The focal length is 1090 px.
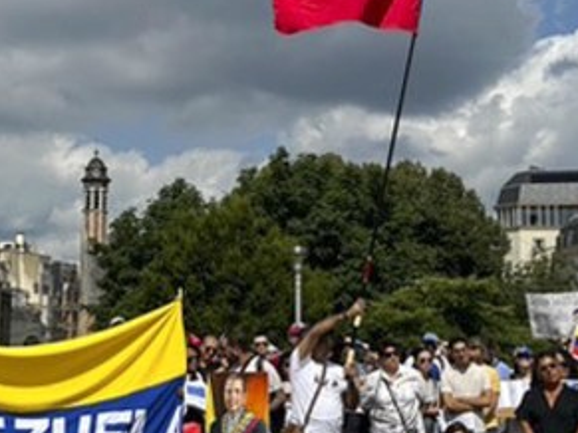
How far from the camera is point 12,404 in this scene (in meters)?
9.95

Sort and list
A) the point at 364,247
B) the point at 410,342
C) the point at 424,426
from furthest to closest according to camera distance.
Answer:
the point at 364,247 → the point at 410,342 → the point at 424,426

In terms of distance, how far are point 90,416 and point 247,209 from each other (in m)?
36.1

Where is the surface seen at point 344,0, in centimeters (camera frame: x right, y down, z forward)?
(54, -214, 1089)

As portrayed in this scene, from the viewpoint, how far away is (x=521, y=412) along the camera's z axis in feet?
32.4

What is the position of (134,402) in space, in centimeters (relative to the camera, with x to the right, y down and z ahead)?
(-152, 182, 1052)

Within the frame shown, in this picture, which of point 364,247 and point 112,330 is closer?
point 112,330

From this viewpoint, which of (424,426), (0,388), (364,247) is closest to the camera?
(0,388)

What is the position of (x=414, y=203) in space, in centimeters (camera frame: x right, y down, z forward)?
(591, -62, 5285)

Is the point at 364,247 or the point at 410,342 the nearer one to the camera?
the point at 410,342

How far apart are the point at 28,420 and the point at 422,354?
23.2ft

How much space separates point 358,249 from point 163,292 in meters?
9.00

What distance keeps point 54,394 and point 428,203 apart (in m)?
44.4

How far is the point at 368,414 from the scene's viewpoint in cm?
1129

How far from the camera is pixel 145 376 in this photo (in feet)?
34.9

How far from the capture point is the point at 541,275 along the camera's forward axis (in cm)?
6036

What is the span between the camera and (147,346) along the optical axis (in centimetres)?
1074

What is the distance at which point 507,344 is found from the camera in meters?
43.9

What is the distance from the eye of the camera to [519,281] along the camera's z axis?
57.0 meters

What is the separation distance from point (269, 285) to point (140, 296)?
22.9 feet

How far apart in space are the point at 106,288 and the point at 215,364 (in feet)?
146

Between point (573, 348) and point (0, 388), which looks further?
point (573, 348)

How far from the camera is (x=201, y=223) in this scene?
45.6 metres
